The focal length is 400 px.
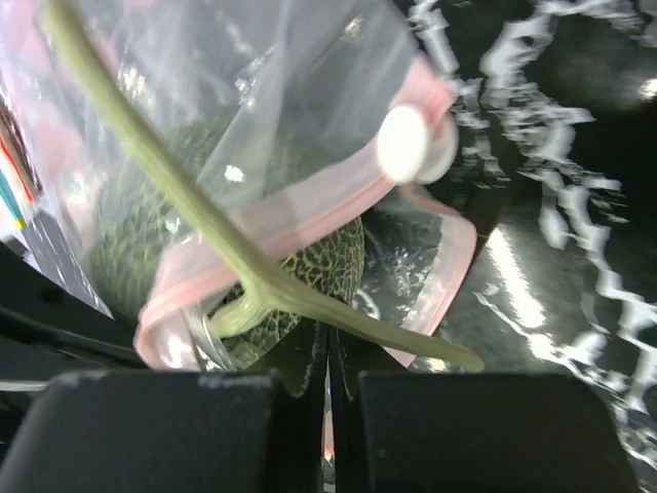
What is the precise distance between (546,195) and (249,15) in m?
0.173

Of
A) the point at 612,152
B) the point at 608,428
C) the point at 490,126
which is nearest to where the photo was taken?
the point at 608,428

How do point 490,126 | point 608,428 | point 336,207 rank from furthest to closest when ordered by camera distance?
point 490,126 → point 336,207 → point 608,428

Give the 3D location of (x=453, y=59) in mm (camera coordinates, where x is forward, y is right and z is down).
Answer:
(159, 48, -76)

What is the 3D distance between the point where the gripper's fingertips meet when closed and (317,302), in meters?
0.046

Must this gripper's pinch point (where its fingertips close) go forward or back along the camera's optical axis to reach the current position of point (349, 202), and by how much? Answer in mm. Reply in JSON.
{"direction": "back", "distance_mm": 31}

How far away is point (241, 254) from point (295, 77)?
12.2 cm

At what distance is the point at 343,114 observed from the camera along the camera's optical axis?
17.8 centimetres

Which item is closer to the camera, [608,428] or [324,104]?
[608,428]

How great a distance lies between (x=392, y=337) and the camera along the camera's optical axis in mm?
109

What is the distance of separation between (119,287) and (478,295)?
5.92 inches

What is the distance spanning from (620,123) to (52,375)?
19.4cm

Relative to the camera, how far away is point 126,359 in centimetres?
12.4

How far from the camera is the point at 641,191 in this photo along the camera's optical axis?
0.135 metres

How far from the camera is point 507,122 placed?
6.09 inches

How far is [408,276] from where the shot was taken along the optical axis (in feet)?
0.692

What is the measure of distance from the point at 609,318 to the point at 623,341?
1.0cm

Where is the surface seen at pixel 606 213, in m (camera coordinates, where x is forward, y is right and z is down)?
(0.144, 0.099, -0.014)

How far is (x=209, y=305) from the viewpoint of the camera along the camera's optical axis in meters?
0.107

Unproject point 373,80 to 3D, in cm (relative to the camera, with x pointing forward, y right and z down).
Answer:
(17.5, 1.8, -7.4)

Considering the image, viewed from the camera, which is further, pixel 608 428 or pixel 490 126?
pixel 490 126

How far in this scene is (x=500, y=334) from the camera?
18.8 cm

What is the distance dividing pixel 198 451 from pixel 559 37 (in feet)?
0.532

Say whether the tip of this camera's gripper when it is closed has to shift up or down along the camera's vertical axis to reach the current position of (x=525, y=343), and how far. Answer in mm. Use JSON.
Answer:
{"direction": "down", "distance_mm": 23}

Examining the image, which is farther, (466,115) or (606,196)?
(466,115)

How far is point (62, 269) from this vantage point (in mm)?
637

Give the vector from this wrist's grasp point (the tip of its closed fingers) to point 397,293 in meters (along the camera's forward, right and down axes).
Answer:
(0.070, 0.037, 0.004)
